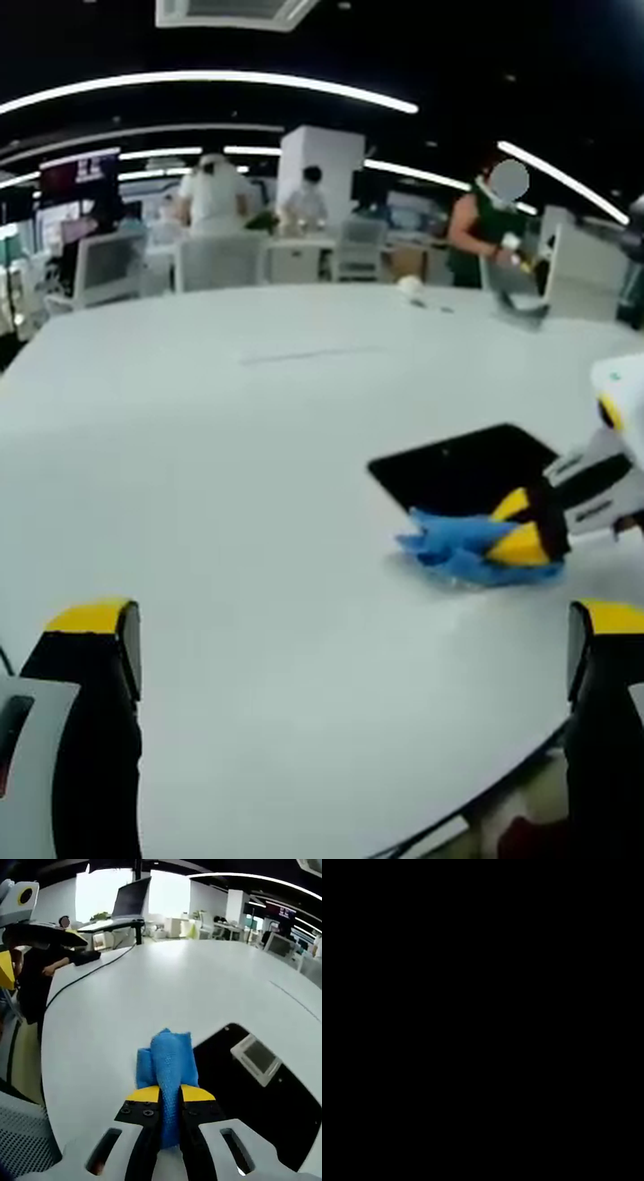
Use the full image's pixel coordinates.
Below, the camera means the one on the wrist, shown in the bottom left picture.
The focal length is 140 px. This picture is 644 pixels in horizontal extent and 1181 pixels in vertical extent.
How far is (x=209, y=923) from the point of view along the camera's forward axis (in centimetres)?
279.1

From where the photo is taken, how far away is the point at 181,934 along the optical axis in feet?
13.203

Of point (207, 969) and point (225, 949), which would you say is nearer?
point (207, 969)

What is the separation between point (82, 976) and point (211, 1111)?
1.230ft

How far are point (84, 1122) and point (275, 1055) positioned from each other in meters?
0.247

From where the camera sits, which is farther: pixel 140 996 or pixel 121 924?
pixel 121 924

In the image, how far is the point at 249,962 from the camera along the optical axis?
0.447 m

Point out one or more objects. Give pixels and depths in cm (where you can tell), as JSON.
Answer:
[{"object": "mirror", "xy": [262, 1094]}, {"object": "blue cloth", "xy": [167, 1059], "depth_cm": 11.5}, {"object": "white table", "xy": [161, 987], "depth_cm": 27.2}]

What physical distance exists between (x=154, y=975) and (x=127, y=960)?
142 millimetres

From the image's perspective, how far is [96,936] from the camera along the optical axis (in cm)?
305.2

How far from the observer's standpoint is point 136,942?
30.92 inches

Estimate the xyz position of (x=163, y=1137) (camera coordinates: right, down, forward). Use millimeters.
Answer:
(1, 81, 73)

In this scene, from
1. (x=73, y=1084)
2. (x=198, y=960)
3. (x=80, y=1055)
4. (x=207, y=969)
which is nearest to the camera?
(x=73, y=1084)

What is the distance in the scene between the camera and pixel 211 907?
12.932 feet

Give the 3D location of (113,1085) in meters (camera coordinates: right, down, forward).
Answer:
(-0.050, 0.068, 0.132)

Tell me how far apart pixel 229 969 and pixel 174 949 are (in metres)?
0.223

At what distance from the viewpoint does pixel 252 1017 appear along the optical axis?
21.2 centimetres

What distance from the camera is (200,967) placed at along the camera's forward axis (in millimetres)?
353
